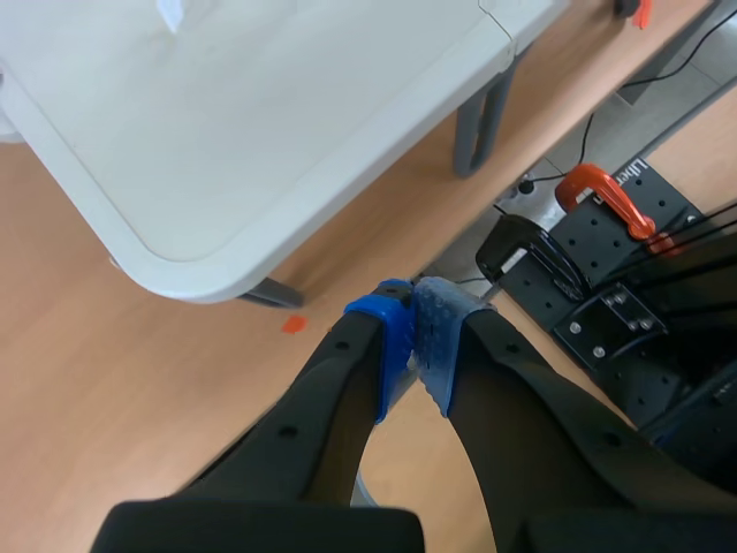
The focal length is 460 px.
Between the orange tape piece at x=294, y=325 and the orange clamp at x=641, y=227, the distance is 363 mm.
